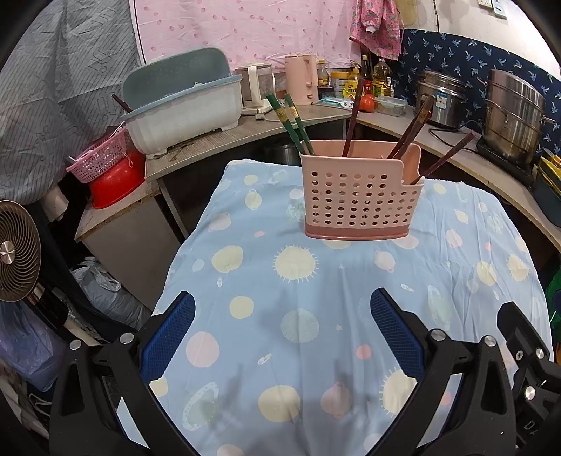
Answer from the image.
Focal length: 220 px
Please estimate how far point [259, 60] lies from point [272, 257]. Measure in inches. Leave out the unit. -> 36.0
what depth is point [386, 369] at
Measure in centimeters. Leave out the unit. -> 18.7
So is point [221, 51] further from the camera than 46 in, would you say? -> Nope
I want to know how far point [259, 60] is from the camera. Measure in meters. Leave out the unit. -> 0.759
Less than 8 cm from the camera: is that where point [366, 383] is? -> Nope
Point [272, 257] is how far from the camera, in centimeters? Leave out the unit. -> 32.9
